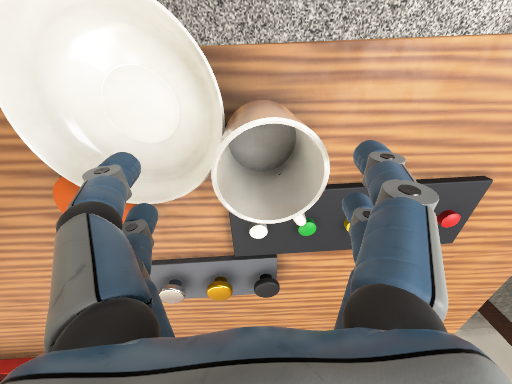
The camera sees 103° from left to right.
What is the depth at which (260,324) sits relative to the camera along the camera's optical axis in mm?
475

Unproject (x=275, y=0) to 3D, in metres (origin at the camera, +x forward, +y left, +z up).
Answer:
(0.741, -0.071, 0.693)

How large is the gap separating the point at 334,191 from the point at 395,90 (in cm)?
13.0

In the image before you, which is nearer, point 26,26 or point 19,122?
point 26,26

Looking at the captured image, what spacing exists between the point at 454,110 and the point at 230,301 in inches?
18.28

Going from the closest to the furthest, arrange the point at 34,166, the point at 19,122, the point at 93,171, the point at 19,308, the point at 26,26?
the point at 93,171 < the point at 26,26 < the point at 19,122 < the point at 34,166 < the point at 19,308

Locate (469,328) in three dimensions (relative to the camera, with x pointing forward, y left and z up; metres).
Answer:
(1.999, -2.086, -1.334)

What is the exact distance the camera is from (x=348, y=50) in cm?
20.2

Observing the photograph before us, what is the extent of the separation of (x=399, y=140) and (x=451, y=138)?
0.07m

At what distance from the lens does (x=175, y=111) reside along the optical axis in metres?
0.22

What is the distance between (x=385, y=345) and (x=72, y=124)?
286 millimetres

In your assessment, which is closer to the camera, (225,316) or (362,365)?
(362,365)

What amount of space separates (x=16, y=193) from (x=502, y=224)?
72.8 cm

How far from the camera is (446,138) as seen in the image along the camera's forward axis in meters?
0.26

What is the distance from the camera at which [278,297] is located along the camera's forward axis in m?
0.42

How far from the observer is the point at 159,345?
0.04 meters

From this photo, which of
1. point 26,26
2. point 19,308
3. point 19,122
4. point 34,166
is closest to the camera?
point 26,26

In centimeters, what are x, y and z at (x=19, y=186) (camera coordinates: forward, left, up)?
(26.3, 30.4, 0.7)

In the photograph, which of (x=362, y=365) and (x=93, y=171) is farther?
(x=93, y=171)

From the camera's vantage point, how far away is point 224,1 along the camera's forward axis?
0.74 m

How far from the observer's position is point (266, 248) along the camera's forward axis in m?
0.32

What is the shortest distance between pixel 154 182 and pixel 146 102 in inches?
3.34

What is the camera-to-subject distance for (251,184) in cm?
22.9
